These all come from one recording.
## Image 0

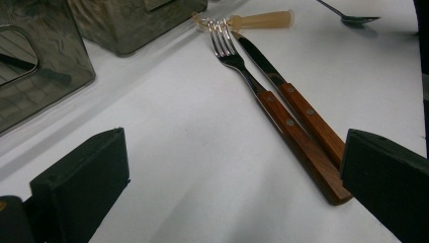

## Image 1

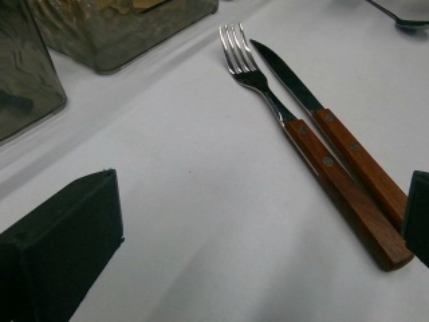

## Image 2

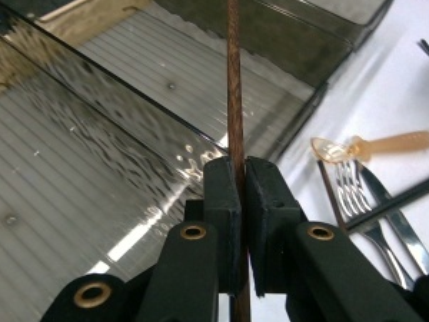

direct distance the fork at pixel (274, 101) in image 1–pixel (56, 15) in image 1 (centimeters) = 15.3
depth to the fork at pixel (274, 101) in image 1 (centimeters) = 19.6
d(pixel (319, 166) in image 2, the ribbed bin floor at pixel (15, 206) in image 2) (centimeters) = 24.1
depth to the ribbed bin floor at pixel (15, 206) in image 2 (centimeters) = 22.2
